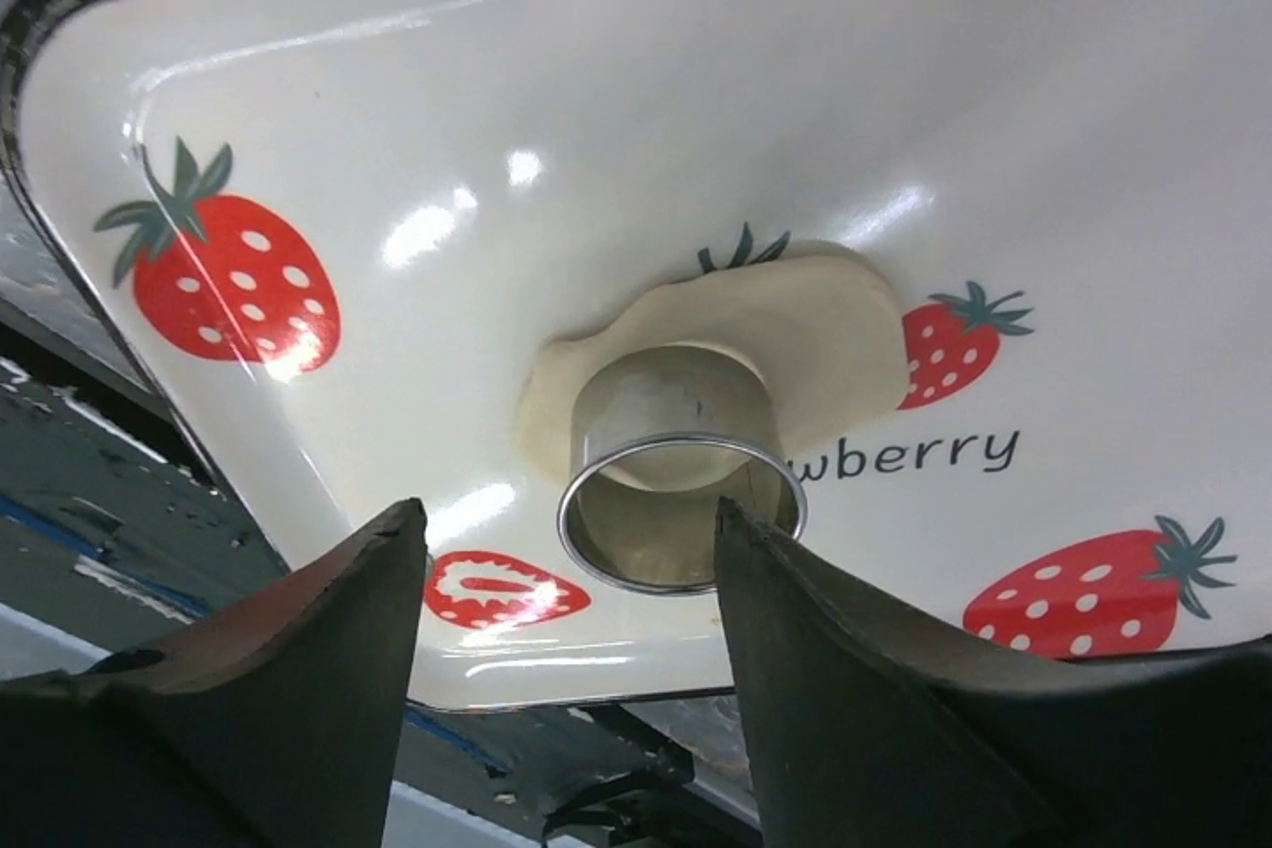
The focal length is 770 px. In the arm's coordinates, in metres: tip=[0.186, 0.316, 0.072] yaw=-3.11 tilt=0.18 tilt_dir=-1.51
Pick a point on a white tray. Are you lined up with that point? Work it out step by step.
White tray: pixel (506, 151)
Spot straight below the gripper: (574, 337)
Offset right in the picture ≈ -0.014 m
Offset up in the picture ≈ 0.048 m
Picture right, in the arm's axes = (cos(yaw), sin(yaw)) = (cos(-3.11), sin(-3.11)) = (-1.000, -0.032)
Picture up, in the arm's axes = (-sin(yaw), cos(yaw)) = (0.032, -1.000)
Move = offset right × picture right + offset up × picture up = -0.014 × (-1.000, -0.032) + 0.048 × (0.032, -1.000) = (0.016, -0.048) m
Goal = tip + move = (0.186, 0.316) + (0.016, -0.048) = (0.202, 0.268) m
Distance to move = √(0.016² + (-0.048)²) = 0.051 m
Lined up (within 0.02 m)? 0.051 ≥ 0.02, so no
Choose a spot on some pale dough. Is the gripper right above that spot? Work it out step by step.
Pale dough: pixel (797, 317)
Spot straight below the gripper: (574, 337)
Offset right in the picture ≈ 0.055 m
Offset up in the picture ≈ 0.008 m
Picture right, in the arm's axes = (cos(yaw), sin(yaw)) = (cos(-3.11), sin(-3.11)) = (-1.000, -0.032)
Picture up, in the arm's axes = (-sin(yaw), cos(yaw)) = (0.032, -1.000)
Move = offset right × picture right + offset up × picture up = 0.055 × (-1.000, -0.032) + 0.008 × (0.032, -1.000) = (-0.055, -0.010) m
Goal = tip + move = (0.186, 0.316) + (-0.055, -0.010) = (0.131, 0.306) m
Distance to move = √((-0.055)² + (-0.010)²) = 0.056 m
Lined up (within 0.02 m)? 0.056 ≥ 0.02, so no
